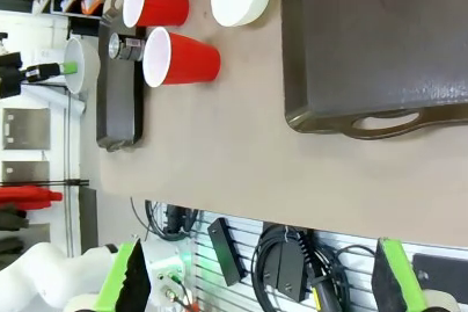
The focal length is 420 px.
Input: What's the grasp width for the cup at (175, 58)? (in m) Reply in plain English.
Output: I'd put it at 0.077 m.
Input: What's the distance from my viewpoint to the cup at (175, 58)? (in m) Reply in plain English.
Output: That's 0.640 m.
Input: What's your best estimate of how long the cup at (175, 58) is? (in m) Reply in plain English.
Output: Roughly 0.129 m.
